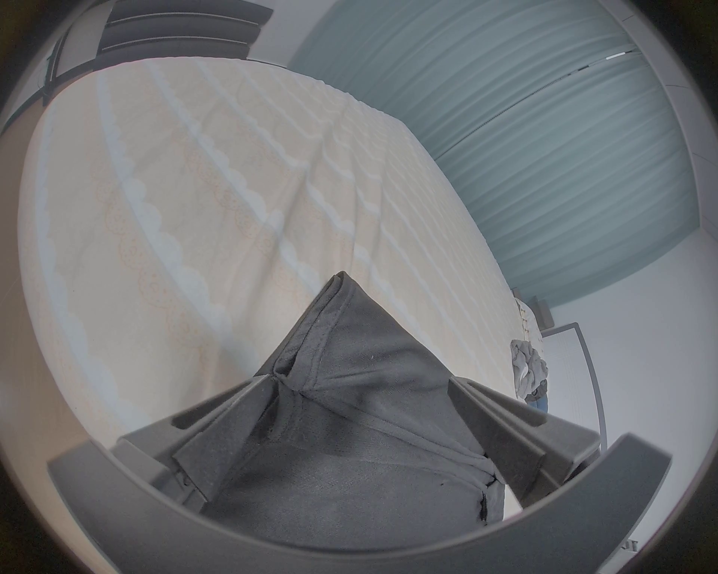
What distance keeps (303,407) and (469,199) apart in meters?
1.646

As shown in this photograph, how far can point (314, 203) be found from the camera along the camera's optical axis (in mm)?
183

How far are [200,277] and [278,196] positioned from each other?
0.319 ft

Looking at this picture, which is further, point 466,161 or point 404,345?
point 466,161

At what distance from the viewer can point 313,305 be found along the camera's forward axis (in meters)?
0.144

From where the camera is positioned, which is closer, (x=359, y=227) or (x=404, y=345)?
(x=404, y=345)

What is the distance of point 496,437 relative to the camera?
4.9cm

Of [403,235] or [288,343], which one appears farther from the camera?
[403,235]

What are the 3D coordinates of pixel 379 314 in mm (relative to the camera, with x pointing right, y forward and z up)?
(20, 176, -25)

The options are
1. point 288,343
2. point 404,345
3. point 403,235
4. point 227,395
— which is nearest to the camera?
point 227,395

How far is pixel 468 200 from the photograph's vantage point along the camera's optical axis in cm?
129.0

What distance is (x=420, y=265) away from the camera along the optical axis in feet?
0.958

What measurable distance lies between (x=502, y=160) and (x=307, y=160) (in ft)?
5.033

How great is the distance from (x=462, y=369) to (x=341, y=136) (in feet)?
1.438

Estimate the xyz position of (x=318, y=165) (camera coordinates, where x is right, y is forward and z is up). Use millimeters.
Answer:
(-48, 208, 147)

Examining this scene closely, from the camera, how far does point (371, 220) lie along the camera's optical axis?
0.786 ft

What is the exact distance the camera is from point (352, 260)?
193 mm

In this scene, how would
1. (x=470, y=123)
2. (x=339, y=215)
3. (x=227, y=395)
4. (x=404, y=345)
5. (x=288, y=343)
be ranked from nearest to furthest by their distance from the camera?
(x=227, y=395), (x=288, y=343), (x=404, y=345), (x=339, y=215), (x=470, y=123)

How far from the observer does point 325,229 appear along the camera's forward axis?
0.595 feet

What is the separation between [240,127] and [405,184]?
0.342 metres

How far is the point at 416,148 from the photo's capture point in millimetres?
772

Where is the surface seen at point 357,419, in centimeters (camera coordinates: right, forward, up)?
(-0.1, 12.5, -9.6)

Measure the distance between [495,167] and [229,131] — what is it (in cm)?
159.8
